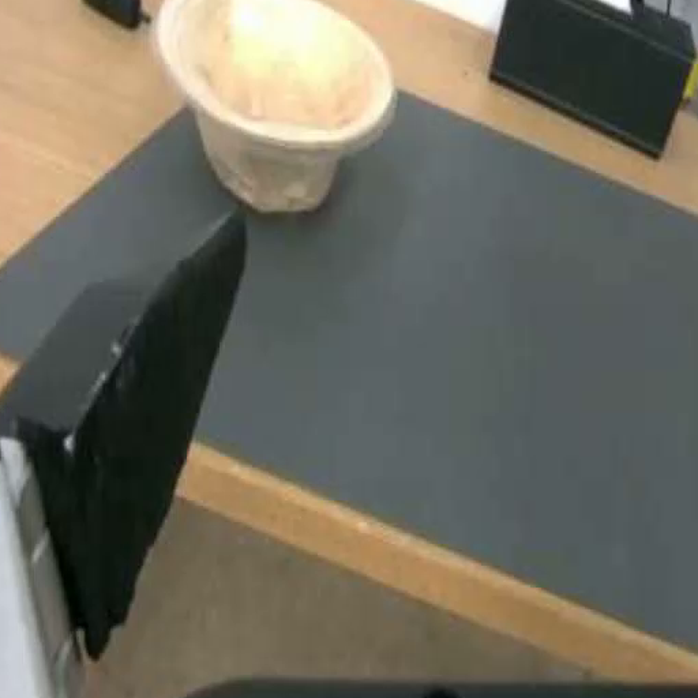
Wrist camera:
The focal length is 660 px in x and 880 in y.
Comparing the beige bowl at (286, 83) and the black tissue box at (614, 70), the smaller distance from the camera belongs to the beige bowl.
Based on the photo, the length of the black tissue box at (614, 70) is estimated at 0.188 m.
